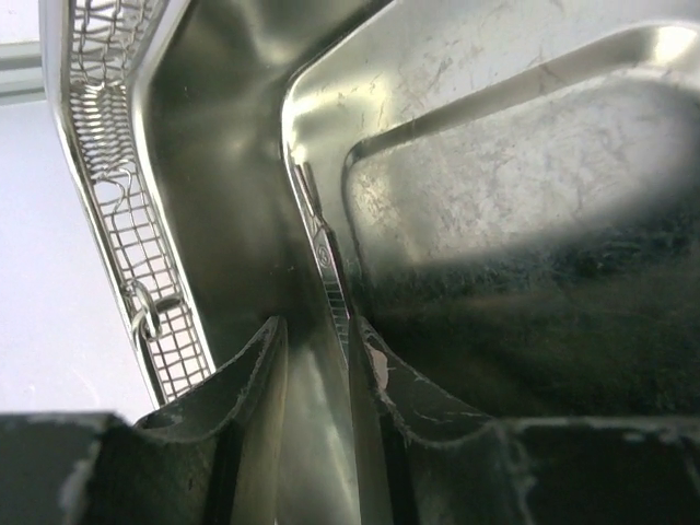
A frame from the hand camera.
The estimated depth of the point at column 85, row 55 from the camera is 0.10 metres.
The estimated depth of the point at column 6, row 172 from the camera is 0.32 metres.
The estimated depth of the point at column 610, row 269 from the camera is 0.08 metres.
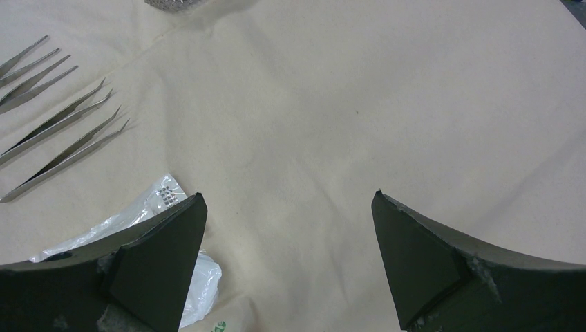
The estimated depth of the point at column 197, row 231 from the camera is 0.13 metres.
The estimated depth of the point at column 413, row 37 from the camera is 0.28 metres.
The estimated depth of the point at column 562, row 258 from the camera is 0.26 metres.
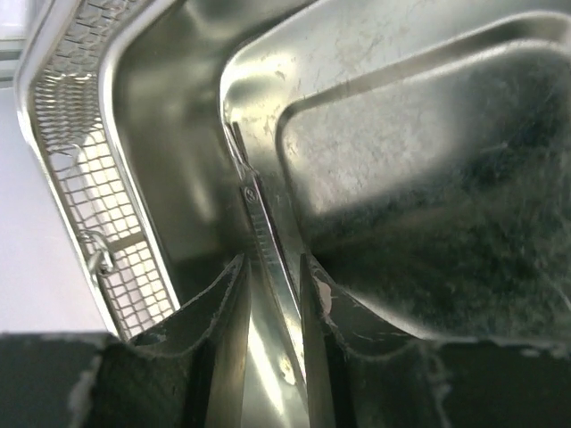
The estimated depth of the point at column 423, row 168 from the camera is 0.11 metres.
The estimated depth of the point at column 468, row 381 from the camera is 0.03 metres.
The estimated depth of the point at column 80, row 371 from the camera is 0.03 metres.
